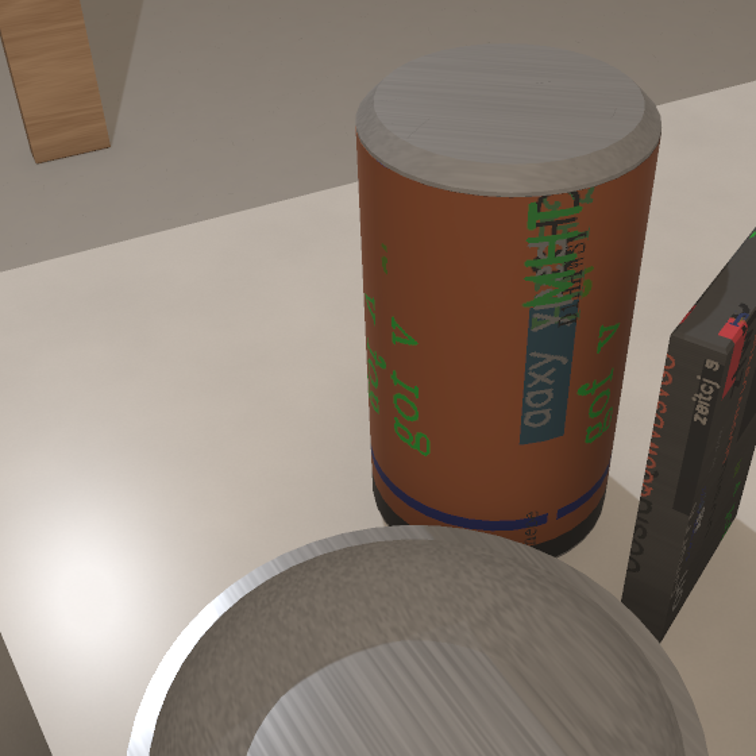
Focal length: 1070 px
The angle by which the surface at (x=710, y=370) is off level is 90°.
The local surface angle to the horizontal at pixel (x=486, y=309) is 90°.
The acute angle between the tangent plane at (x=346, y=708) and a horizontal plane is 0°.
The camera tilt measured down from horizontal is 40°.
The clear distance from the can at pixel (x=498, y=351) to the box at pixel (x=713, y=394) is 2 centimetres.
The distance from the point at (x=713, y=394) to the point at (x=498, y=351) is 5 centimetres.
